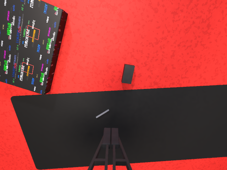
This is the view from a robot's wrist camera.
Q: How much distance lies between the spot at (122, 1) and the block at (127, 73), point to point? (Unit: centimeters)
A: 12.8 centimeters
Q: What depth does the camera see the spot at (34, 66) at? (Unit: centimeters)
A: 20.3 centimeters
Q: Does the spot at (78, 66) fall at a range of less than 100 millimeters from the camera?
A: No
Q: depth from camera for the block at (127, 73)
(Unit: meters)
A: 0.227 meters
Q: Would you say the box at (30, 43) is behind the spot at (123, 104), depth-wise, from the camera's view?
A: No
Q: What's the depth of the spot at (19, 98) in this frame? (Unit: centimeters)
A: 24.7 centimeters
